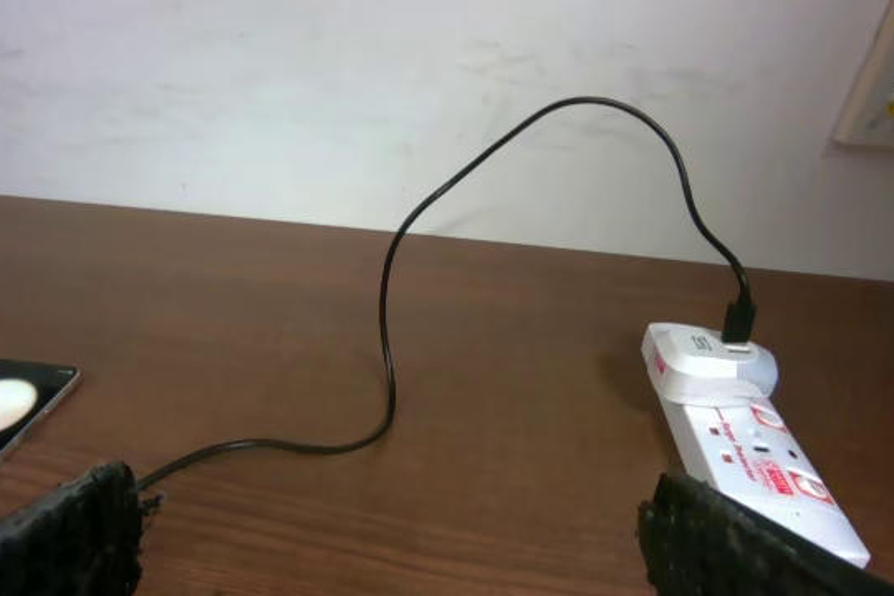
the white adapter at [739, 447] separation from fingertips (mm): 297
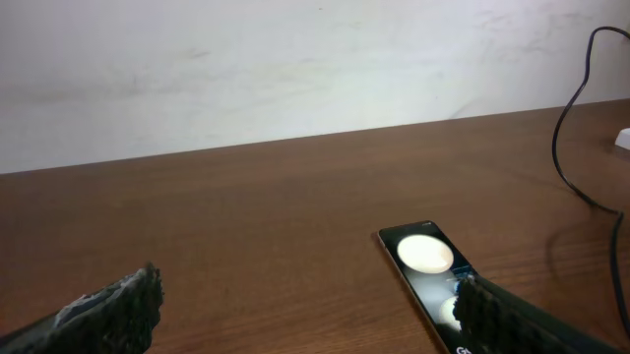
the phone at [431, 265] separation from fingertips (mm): 258
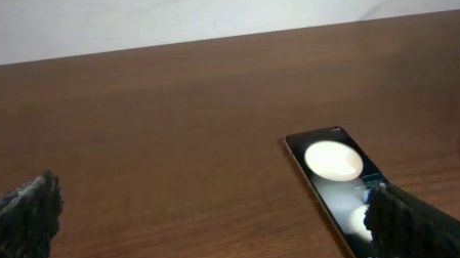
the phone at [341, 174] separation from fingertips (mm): 258
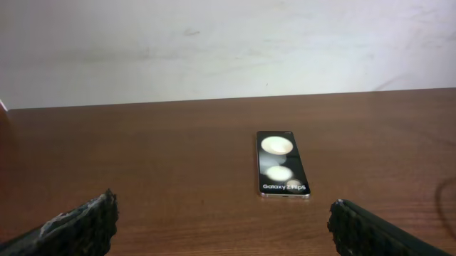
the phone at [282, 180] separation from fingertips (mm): 265
